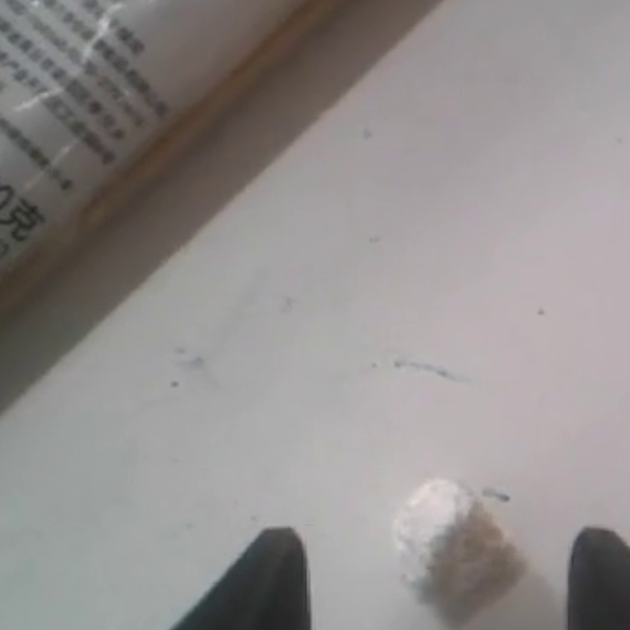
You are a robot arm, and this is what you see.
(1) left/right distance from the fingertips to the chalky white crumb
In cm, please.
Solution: 0.3 cm to the right
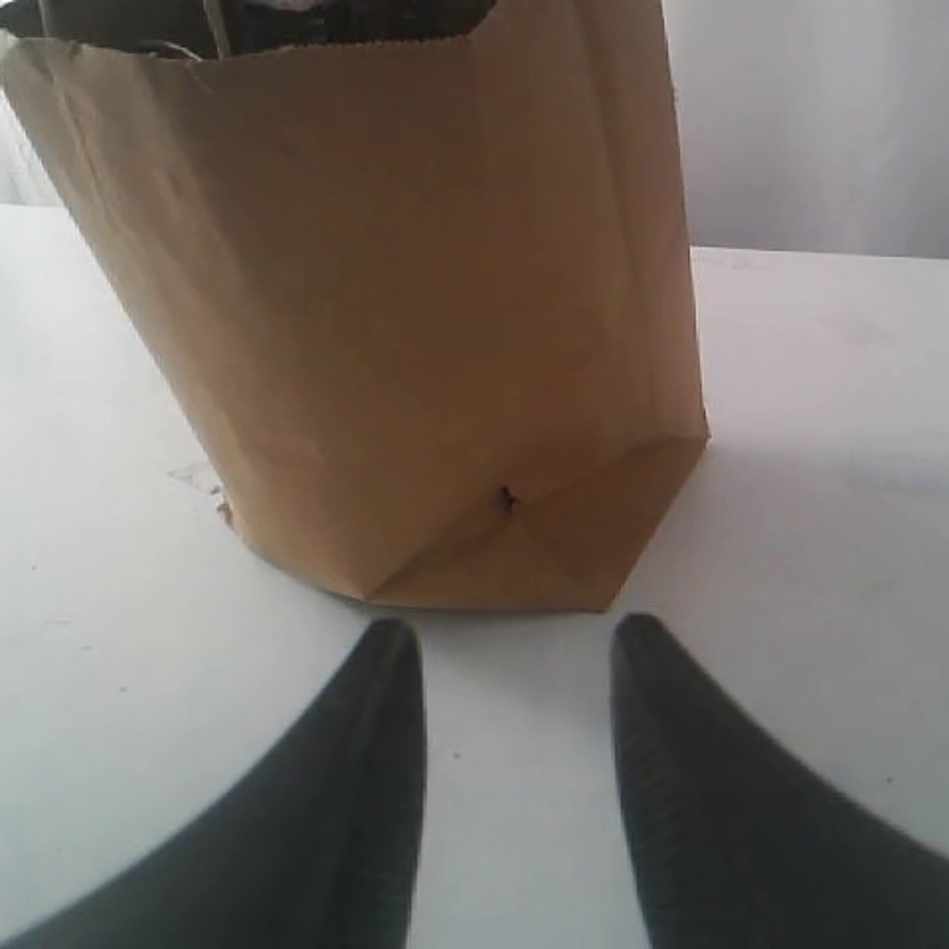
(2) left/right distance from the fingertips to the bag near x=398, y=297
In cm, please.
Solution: 3.0 cm to the left
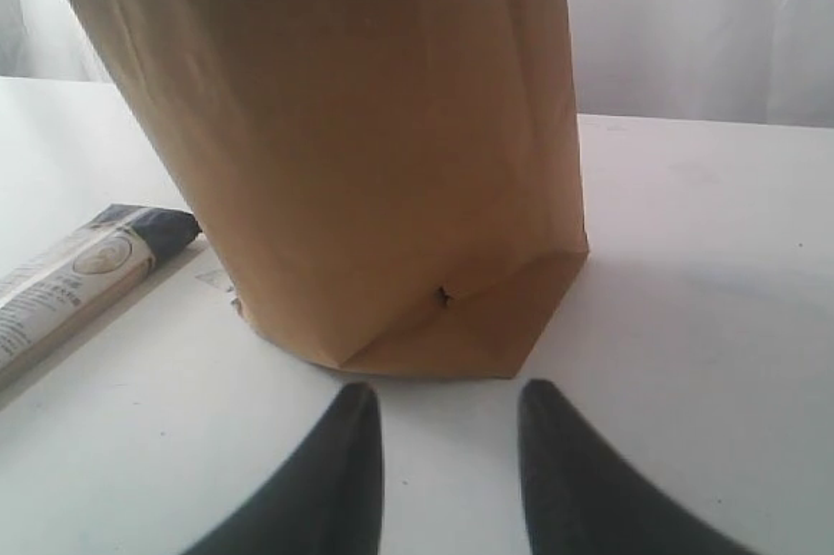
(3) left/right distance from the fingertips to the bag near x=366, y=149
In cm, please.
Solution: 2.8 cm to the left
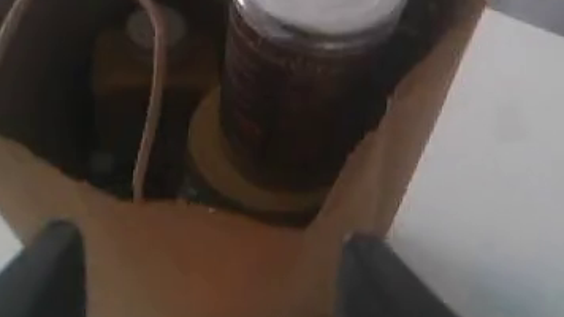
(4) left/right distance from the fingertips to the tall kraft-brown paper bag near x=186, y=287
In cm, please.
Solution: 1.1 cm to the left
